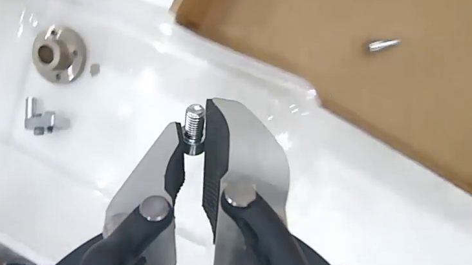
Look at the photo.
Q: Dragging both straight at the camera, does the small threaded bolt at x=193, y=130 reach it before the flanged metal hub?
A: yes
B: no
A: A
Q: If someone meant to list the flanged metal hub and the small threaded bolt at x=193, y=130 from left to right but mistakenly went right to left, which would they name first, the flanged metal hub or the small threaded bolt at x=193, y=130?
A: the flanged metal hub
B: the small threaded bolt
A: B
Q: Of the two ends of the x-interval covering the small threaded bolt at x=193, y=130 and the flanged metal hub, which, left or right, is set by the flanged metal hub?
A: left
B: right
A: A
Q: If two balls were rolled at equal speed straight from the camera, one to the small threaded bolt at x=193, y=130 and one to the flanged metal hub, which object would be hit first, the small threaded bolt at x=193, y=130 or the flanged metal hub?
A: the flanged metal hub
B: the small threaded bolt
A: B
